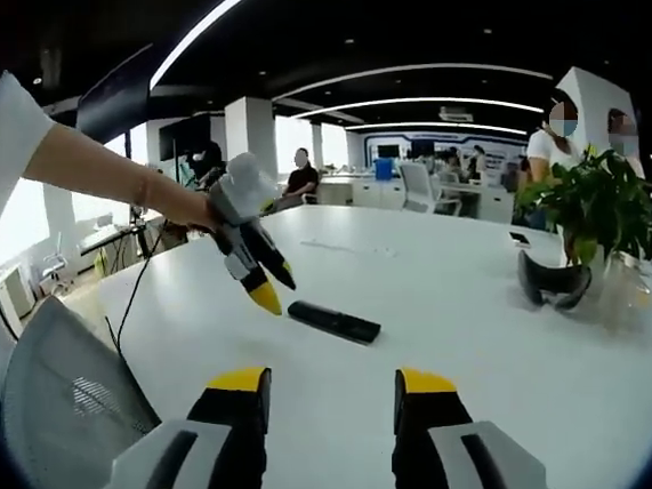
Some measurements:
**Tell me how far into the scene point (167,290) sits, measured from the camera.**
47.1 centimetres

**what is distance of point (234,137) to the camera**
386.2 centimetres

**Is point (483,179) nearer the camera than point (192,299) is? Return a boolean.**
False

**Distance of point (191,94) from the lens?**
291.6 centimetres

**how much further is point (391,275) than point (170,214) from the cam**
22.9 centimetres

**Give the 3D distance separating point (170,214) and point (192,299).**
24.2 centimetres

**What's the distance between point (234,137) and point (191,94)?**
120.3 centimetres

